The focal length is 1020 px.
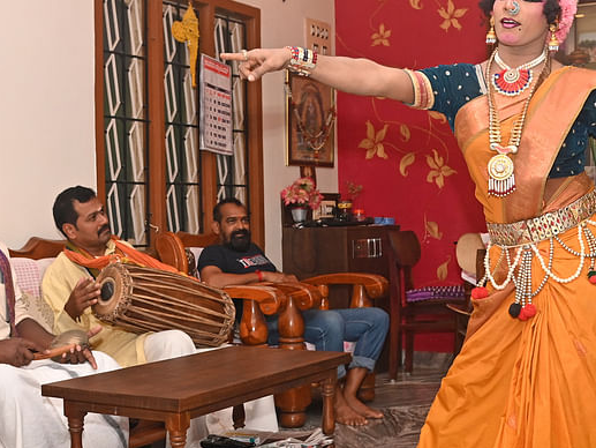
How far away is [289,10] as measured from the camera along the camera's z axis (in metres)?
6.44

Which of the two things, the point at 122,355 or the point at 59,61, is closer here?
the point at 122,355

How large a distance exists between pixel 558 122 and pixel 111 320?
1.81 m

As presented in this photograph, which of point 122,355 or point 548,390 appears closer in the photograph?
point 548,390

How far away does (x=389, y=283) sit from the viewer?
20.0ft

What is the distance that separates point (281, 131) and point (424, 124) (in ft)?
3.47

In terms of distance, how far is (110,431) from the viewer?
336cm

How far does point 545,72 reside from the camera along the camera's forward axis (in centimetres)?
285

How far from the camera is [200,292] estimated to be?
401cm

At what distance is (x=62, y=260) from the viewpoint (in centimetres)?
400

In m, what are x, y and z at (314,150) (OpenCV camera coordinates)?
(0.11, -0.48, 6.63)

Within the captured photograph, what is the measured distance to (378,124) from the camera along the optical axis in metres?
6.93

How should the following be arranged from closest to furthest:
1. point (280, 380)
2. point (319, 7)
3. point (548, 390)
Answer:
1. point (548, 390)
2. point (280, 380)
3. point (319, 7)

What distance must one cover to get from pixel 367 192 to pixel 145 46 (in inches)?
88.9

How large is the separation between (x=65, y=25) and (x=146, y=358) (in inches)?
66.9

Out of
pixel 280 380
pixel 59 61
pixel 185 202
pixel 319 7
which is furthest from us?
pixel 319 7

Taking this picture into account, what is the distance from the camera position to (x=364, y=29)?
6961 mm

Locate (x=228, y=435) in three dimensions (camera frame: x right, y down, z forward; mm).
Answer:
(-244, 749, 3608)

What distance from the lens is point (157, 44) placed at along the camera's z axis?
17.3 ft

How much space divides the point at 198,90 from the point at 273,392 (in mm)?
2795

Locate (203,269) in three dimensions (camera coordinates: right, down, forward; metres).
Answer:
(-0.45, 0.22, 4.84)

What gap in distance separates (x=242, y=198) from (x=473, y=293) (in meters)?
3.25

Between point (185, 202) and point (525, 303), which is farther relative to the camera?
point (185, 202)
